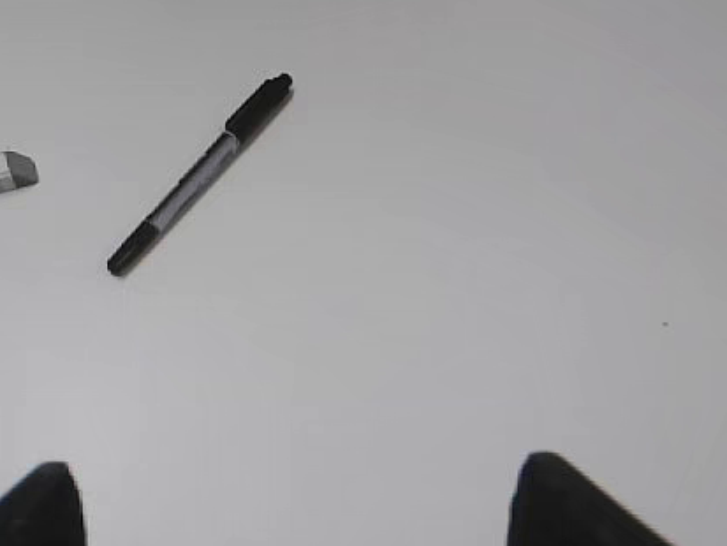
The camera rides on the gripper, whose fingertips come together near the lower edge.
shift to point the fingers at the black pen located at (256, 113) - left: 17 mm, up: 3 mm
